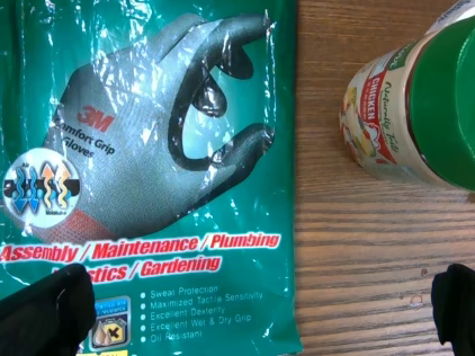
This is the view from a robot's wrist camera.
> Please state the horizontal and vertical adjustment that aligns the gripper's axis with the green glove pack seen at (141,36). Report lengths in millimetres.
54 millimetres to the left / 49 millimetres up
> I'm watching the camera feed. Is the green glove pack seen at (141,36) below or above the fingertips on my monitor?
above
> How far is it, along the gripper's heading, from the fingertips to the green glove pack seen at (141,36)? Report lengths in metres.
0.090 metres
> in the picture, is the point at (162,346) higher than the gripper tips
no
